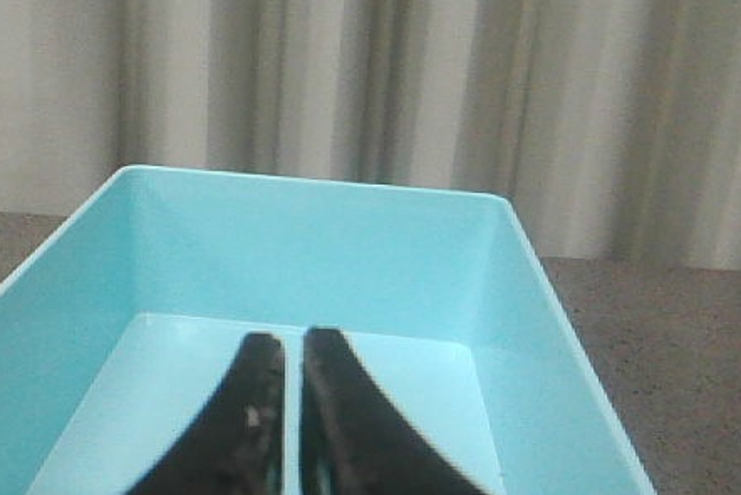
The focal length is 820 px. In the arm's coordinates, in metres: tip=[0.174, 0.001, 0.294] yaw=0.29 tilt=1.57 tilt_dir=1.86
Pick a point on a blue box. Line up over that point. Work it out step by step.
Blue box: at (181, 388)
Going straight down, the gripper lands: below the image
Error right in the image ≈ -0.031 m
Error up in the image ≈ 0.294 m
Image right, in the arm's axes = (cos(yaw), sin(yaw)) = (cos(0.29), sin(0.29)) = (0.958, 0.286)
Image up, in the arm's axes = (-sin(yaw), cos(yaw)) = (-0.286, 0.958)
Move = error right · image right + error up · image up = -0.031 · (0.958, 0.286) + 0.294 · (-0.286, 0.958) = (-0.114, 0.273) m
New position = tip + move = (0.174, 0.001) + (-0.114, 0.273) = (0.060, 0.274) m
Length of the move = √((-0.114)² + 0.273²) = 0.296 m
Already lined up (within 0.02 m)? 0.296 ≥ 0.02, so no
